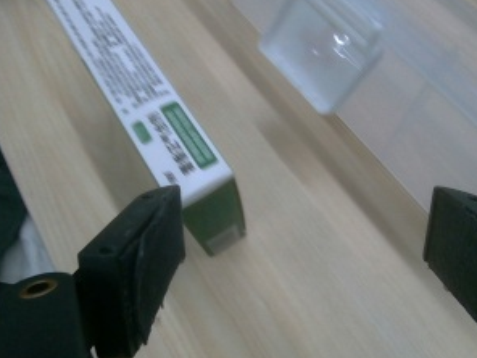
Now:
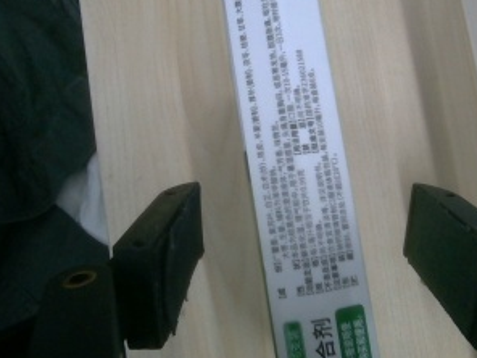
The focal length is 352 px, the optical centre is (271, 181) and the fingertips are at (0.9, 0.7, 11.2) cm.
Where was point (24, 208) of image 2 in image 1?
out of view
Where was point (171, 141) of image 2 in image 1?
[73, 154]
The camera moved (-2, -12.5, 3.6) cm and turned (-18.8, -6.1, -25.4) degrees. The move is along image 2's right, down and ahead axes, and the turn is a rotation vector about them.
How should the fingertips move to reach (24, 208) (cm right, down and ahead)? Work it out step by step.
Match in image 1: out of view, so can't triangulate
Estimated depth ≈ 23.9 cm
Right of the camera ≈ -17.0 cm
Down from the camera ≈ 1.8 cm
Offset = (right, down, depth) - fingertips = (-17.0, 1.8, 23.9) - (0.9, 0.7, 11.2) = (-17.9, 1.1, 12.7) cm
Would the fingertips close on that exact spot? no
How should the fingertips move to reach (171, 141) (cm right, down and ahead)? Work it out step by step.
Match in image 1: (73, 154)
Lens distortion: small
Without the rotation = (73, 154) rotated by (18.8, 6.1, 25.4) degrees = (157, -45)
Parallax in y = -45 - 141 = -186 px
Pixels from centre = -45 - 181 = -226 px
Depth = (focal length * move down - pixels from centre * move ahead) / parallax = (352 * (-12.5) - (-226) * 3.6) / (-186) = (-4400 - (-813.6)) / (-186) = -3586.4 / (-186) = 19.3 cm
Right of the camera = (x - centre x) * depth / focal length = (171 - 271) * 19.3 / 352 = -5.5 cm
Down from the camera = (y - centre y) * depth / focal length = (141 - 181) * 19.3 / 352 = -2.2 cm
Offset = (right, down, depth) - fingertips = (-5.5, -2.2, 19.3) - (0.9, 0.7, 11.2) = (-6.4, -2.9, 8.1) cm
Would the fingertips close on that exact spot? no
